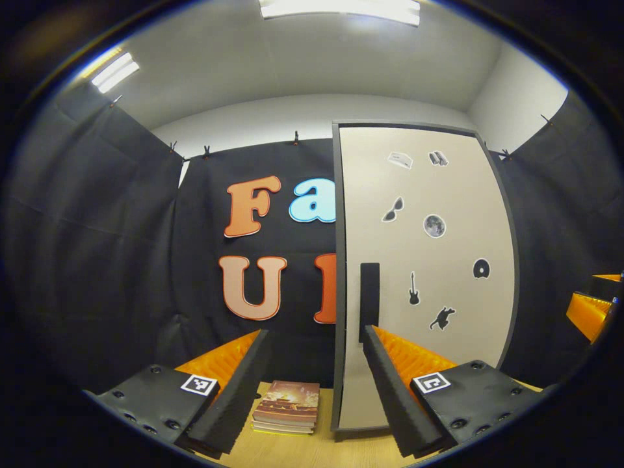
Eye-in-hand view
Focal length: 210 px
Farther one, the spot at pixel x=223, y=116 or the spot at pixel x=475, y=248?
Answer: The spot at pixel x=223, y=116
Farther one, the spot at pixel x=390, y=135 or the spot at pixel x=398, y=86?
Answer: The spot at pixel x=398, y=86
Farther one, the spot at pixel x=250, y=282 or the spot at pixel x=231, y=129?
Answer: The spot at pixel x=231, y=129
From the spot at pixel x=231, y=129, how far is the spot at pixel x=390, y=135?
Answer: 1921 millimeters
